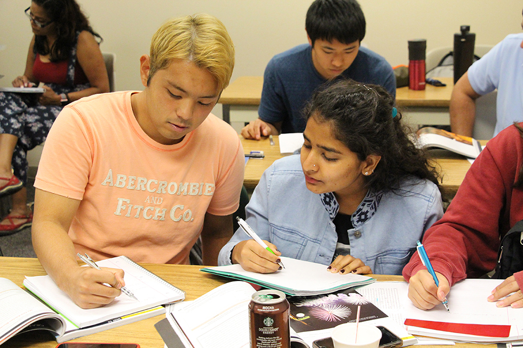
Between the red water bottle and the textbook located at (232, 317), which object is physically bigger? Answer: the textbook
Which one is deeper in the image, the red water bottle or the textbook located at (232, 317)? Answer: the red water bottle
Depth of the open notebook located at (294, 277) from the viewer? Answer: about 4.7 feet
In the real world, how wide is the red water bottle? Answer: about 0.2 feet
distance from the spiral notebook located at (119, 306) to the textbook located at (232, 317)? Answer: about 0.7 feet
